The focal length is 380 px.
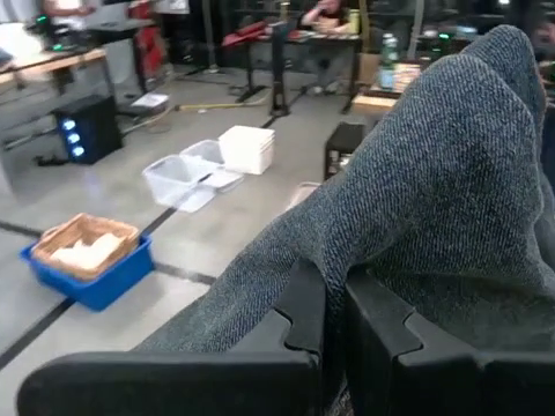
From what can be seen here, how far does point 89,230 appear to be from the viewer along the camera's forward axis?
2481 millimetres

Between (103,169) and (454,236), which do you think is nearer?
(454,236)

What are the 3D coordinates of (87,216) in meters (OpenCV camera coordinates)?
(-1.256, 0.058, 2.519)

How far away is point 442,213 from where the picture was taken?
102 millimetres

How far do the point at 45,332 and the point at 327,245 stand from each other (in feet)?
7.854

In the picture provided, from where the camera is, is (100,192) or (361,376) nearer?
(361,376)

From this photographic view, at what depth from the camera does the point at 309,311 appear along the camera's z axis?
0.071 m

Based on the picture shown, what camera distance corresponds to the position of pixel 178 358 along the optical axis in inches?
1.38

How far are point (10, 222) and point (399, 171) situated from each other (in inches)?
140.20

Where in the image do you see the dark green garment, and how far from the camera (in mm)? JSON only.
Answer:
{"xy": [383, 247], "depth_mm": 99}

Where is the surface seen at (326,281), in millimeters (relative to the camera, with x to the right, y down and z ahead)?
(12, 18, 89)

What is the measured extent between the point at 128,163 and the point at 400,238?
13.075 feet

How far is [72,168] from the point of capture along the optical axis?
3.771 meters

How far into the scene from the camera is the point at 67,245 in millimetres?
2434

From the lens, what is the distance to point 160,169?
3107mm

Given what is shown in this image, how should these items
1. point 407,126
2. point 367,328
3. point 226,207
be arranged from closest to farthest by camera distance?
point 367,328 < point 407,126 < point 226,207

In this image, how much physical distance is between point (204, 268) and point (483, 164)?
7.794 ft

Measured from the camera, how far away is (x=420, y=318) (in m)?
0.068
